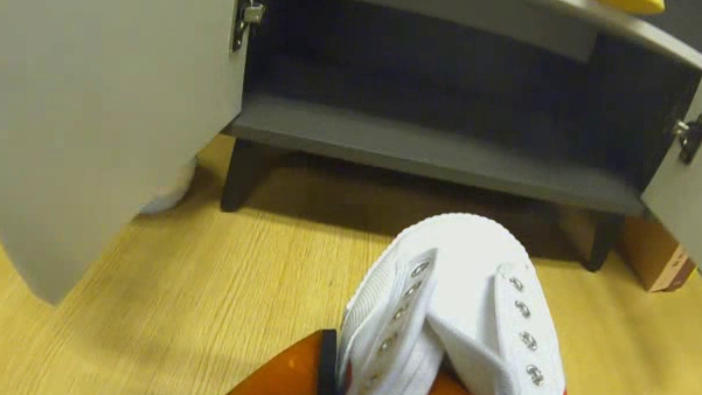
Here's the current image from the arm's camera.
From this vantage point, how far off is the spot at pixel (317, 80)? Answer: 19.0 inches.
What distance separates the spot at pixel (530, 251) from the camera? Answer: 17.5 inches.
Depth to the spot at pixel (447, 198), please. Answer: 20.4 inches.
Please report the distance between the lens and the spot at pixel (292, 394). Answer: 3.7 inches.
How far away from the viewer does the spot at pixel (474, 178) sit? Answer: 13.6 inches.
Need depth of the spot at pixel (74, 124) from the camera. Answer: 5.0 inches.
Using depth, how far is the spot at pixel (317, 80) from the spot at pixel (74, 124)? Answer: 15.4 inches.
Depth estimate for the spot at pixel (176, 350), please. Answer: 10.3 inches.
